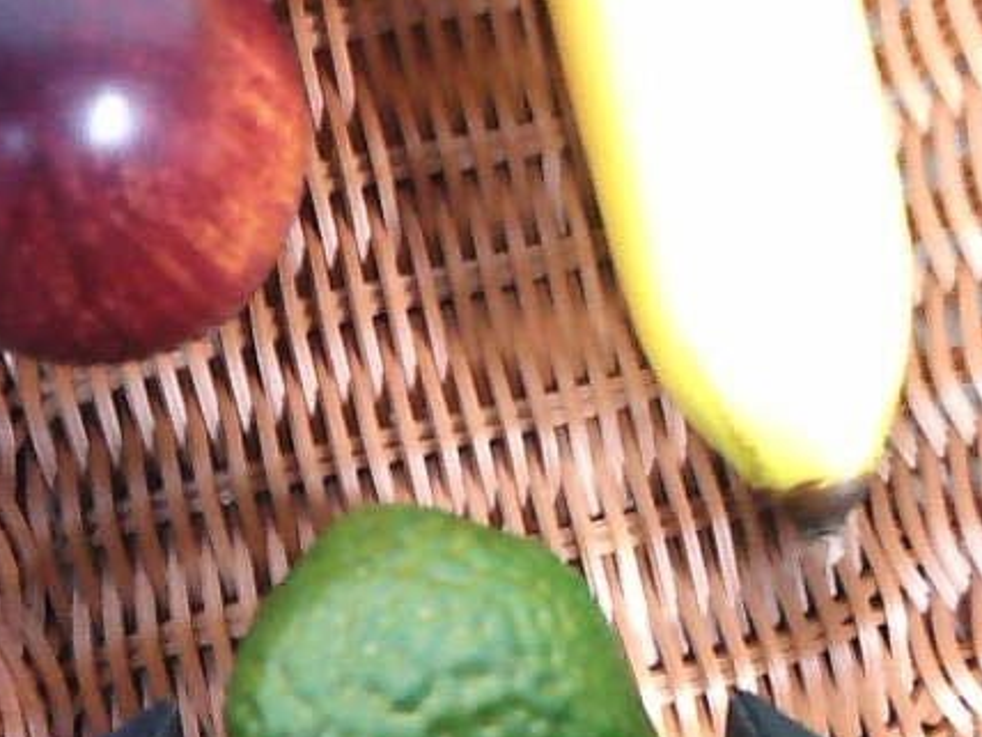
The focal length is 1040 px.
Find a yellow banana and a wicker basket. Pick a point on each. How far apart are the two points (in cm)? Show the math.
Yellow banana: pixel (737, 177), depth: about 13.3 cm
Wicker basket: pixel (462, 361), depth: about 17.0 cm
Difference in the image plane: about 4.0 cm
Depth difference = 17.0 - 13.3 = 3.7 cm
Straight-line distance = sqrt(difference in the image plane^2 + depth difference^2) = sqrt(4.0^2 + 3.7^2) = 5.4 cm
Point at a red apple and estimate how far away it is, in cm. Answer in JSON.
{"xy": [5, 132], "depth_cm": 11.0}
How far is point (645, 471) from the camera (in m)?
0.17
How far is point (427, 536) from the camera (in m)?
0.12
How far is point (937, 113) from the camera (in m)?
0.15
